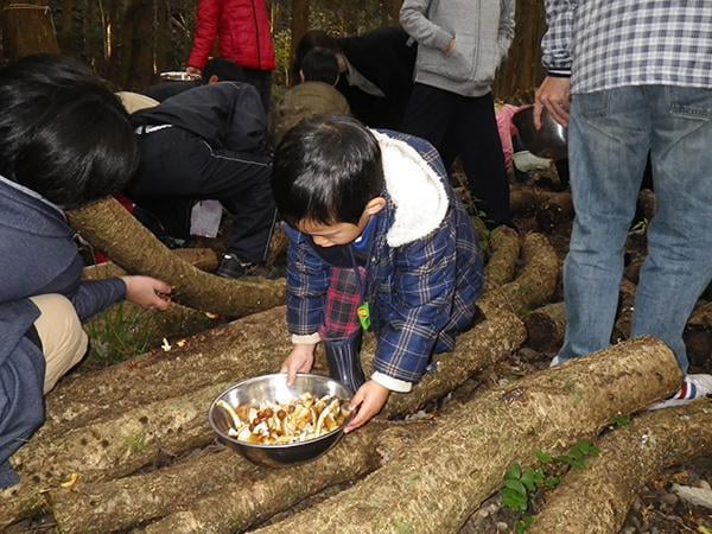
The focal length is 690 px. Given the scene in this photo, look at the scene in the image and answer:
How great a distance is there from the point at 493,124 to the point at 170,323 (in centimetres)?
260

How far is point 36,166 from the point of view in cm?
208

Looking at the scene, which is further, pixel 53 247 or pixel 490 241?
pixel 490 241

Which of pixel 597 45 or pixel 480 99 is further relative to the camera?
pixel 480 99

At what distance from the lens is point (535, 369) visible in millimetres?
3393

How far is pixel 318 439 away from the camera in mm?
2082

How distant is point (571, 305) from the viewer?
2.81 m

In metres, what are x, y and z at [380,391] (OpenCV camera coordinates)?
(0.08, 0.43, 2.40)

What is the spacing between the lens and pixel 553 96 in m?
3.01

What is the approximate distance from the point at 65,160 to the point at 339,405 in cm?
118

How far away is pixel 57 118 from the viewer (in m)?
2.06

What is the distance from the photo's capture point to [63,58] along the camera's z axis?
224 cm

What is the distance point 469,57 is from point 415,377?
2.70m

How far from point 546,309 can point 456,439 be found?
1.75 metres

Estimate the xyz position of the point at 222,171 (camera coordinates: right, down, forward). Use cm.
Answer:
(-74, -53, 383)

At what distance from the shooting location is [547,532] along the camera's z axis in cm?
201

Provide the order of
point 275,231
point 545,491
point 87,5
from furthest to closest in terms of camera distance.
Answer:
point 87,5 → point 275,231 → point 545,491

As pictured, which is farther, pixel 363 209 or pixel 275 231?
pixel 275 231

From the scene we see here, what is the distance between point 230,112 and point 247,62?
2074 mm

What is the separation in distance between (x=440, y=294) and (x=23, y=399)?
145cm

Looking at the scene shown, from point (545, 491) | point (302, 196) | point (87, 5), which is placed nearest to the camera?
point (302, 196)

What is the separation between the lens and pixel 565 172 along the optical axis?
594 centimetres

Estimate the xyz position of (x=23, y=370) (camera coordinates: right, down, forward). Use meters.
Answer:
(-1.10, 0.34, 2.28)
